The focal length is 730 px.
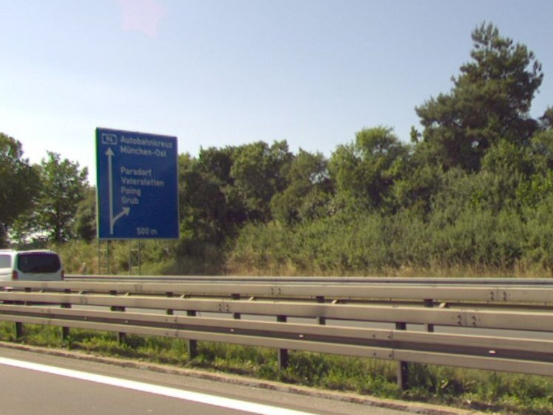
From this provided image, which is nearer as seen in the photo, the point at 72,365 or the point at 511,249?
the point at 72,365

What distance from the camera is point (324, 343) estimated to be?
8234mm

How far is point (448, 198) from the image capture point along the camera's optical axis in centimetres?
3144

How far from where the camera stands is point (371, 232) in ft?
108

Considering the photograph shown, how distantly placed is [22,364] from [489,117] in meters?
24.9

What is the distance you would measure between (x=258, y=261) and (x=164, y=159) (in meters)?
10.9

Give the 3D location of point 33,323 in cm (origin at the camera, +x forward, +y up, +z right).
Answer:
(1387, -207, -435)

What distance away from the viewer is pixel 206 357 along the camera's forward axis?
10.7 m

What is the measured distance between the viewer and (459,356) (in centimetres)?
696

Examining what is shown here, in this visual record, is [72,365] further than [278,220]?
No

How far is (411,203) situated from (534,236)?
8.01m

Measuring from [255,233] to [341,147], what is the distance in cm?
694

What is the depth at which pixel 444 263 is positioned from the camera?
91.4 feet

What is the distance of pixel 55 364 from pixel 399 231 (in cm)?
2196

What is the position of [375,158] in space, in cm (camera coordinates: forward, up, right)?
(3547, 230, 486)

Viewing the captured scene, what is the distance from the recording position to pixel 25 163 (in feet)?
204

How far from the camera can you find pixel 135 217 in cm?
4324

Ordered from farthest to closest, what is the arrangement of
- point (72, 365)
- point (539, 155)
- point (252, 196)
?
1. point (252, 196)
2. point (539, 155)
3. point (72, 365)

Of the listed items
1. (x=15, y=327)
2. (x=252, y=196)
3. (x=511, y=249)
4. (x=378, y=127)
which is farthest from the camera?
(x=252, y=196)

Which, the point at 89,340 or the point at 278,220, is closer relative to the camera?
the point at 89,340

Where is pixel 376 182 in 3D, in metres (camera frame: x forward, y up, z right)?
(36.08, 1.21, 5.00)

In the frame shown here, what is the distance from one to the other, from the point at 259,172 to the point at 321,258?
10.6m

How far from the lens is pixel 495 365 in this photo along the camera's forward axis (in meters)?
6.52
